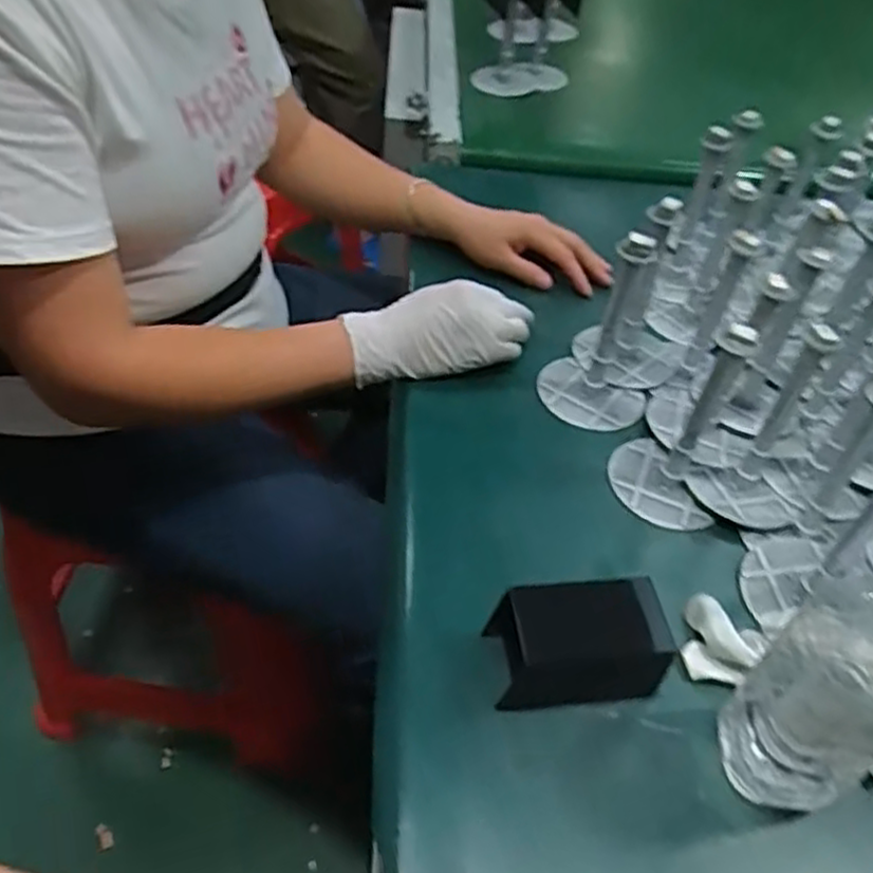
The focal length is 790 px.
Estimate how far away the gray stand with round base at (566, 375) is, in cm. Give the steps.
Edge pixels: (629, 233), (616, 432)
True size ≈ 16.5 cm
Apparent size = √((629 − 616)² + (432 − 233)²) = 199 px
Distance = focal length × true size ÷ apparent size = 790 × 16.5 ÷ 199 = 65.5 cm
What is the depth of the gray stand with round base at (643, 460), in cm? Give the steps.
Edge pixels: (734, 322), (682, 531)
True size ≈ 15.8 cm
Apparent size = √((734 − 682)² + (531 − 322)²) = 215 px
Distance = focal length × true size ÷ apparent size = 790 × 15.8 ÷ 215 = 58.1 cm
